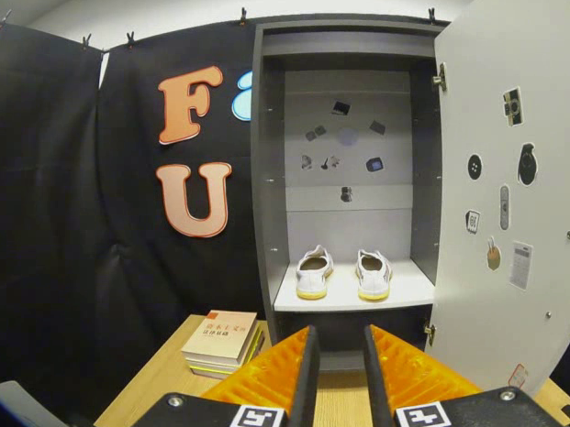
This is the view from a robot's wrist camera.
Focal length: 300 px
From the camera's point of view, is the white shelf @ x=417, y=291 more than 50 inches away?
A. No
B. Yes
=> A
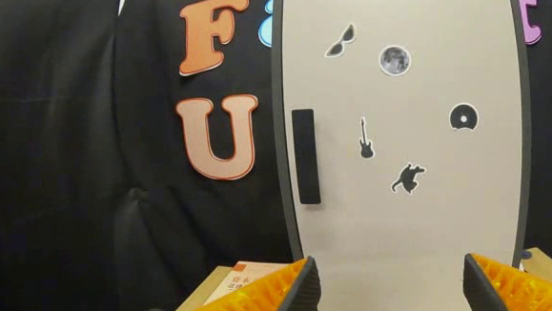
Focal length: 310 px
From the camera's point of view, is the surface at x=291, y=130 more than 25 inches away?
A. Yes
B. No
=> B
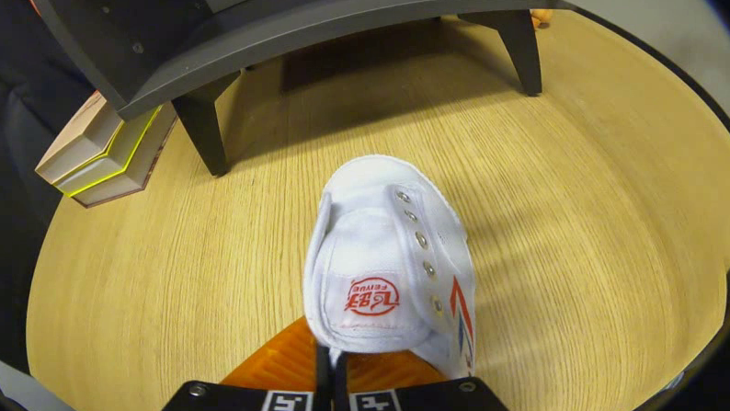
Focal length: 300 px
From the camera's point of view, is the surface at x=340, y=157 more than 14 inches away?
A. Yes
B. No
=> B
